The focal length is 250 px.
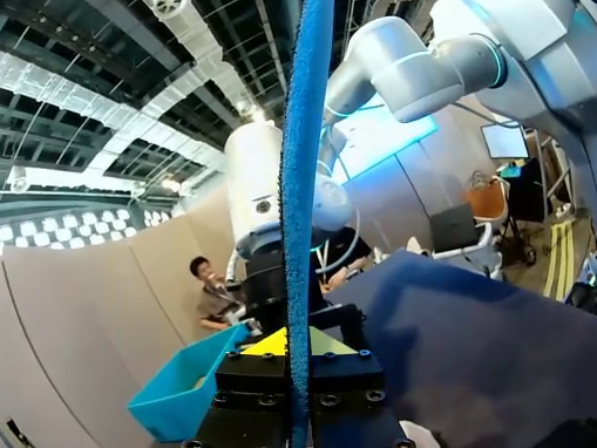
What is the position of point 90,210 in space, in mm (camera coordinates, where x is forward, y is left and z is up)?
(5013, 5665, 435)

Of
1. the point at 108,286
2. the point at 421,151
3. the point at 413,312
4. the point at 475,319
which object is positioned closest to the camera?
the point at 475,319

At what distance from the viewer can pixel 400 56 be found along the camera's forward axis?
29.6 cm

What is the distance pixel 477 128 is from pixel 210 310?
3.334 m

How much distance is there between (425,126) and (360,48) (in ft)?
5.326

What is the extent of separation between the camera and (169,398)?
37.9cm

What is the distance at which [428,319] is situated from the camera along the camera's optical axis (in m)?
0.461

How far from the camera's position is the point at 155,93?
4.048 meters

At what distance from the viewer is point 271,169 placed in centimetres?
29.2

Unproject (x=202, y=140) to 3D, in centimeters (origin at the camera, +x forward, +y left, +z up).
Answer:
(638.2, 271.5, 239.0)

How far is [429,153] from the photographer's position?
1994 millimetres

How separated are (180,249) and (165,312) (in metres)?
0.712

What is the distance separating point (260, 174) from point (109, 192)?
793.5 centimetres

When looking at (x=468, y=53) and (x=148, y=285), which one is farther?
(x=148, y=285)

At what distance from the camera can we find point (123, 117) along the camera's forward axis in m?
3.915

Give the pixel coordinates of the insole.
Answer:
(305,181)

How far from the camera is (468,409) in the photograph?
196mm

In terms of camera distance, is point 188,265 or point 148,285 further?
point 188,265
